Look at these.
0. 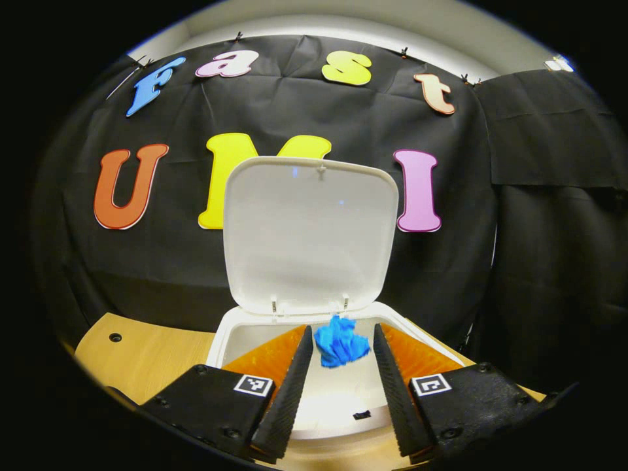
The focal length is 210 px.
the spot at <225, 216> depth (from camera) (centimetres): 19.6
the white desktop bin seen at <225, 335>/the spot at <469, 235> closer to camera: white desktop bin seen at <225, 335>
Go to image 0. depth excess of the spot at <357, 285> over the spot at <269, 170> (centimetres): 5.2
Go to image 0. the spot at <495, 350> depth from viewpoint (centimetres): 48.4
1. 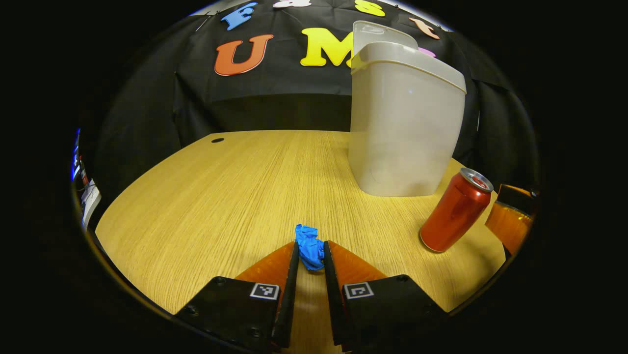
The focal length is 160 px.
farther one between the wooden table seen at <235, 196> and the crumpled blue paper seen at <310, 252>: wooden table
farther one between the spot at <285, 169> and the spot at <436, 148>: spot at <285, 169>
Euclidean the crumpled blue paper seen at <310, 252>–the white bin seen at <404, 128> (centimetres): 20.4
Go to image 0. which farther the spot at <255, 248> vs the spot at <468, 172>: spot at <468, 172>
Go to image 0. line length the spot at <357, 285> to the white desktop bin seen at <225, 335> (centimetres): 16.8
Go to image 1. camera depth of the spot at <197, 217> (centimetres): 17.5
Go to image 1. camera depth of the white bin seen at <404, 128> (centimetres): 17.2
